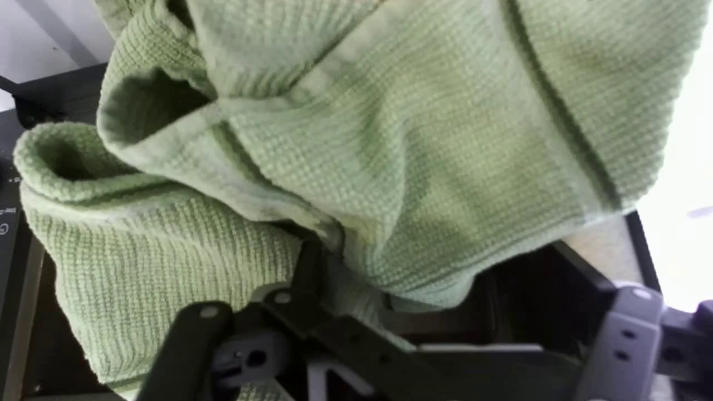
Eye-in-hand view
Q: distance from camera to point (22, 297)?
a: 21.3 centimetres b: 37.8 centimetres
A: a
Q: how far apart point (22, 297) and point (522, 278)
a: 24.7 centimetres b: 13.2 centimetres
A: a
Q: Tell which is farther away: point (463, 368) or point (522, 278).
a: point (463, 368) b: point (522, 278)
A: b
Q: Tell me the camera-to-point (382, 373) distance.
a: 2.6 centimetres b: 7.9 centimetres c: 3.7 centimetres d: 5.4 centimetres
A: b
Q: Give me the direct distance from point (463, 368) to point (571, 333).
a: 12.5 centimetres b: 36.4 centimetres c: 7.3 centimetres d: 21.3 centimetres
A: c
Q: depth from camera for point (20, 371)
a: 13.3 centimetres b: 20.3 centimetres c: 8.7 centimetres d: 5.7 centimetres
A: b
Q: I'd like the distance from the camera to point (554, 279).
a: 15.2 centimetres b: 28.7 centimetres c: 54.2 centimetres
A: a
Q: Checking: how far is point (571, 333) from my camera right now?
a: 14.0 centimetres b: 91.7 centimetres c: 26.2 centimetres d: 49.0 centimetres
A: a
